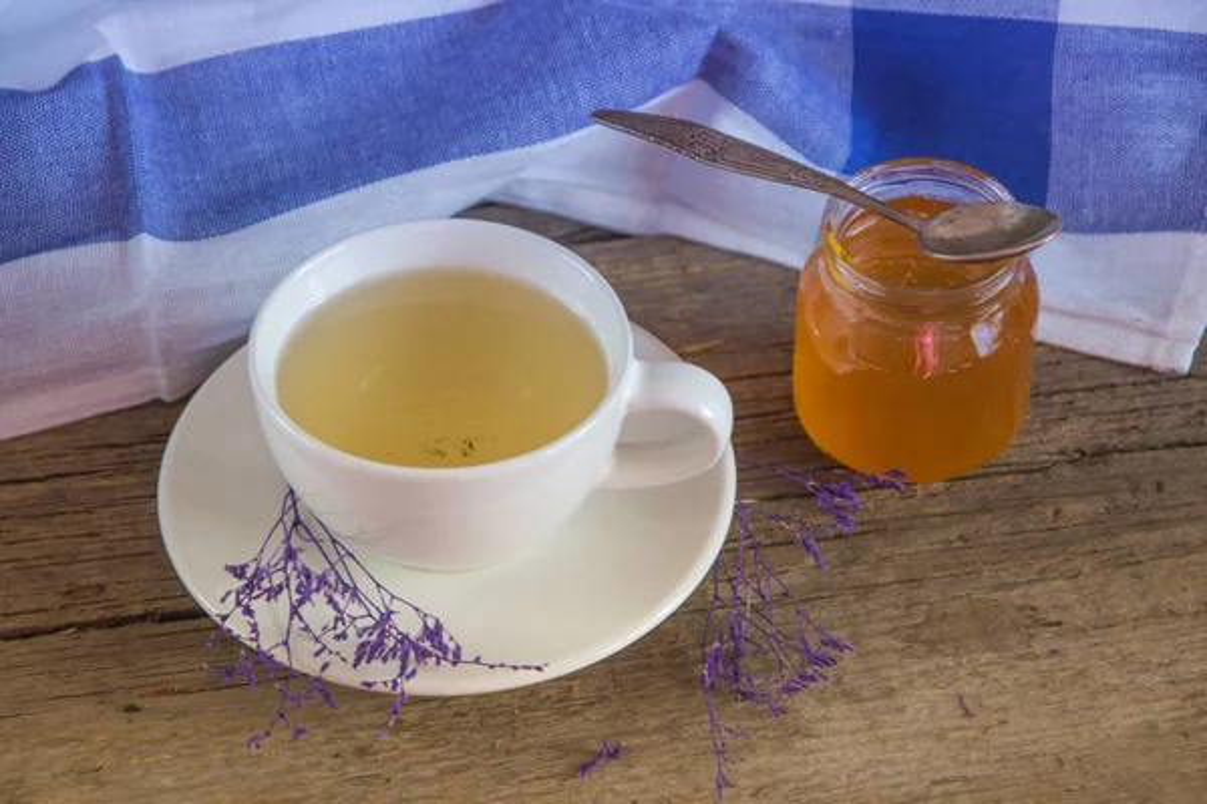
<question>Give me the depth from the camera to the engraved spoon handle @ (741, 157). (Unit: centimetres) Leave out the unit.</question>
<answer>65.4</answer>
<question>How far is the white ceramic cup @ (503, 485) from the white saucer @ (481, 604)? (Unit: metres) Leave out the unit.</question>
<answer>0.044</answer>
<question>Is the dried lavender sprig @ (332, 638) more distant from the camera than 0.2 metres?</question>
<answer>Yes</answer>
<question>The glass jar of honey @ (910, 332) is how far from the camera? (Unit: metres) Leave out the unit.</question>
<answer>0.643</answer>
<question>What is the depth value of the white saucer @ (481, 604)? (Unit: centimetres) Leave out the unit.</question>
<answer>60.5</answer>
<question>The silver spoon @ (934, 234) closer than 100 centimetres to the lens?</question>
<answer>Yes</answer>
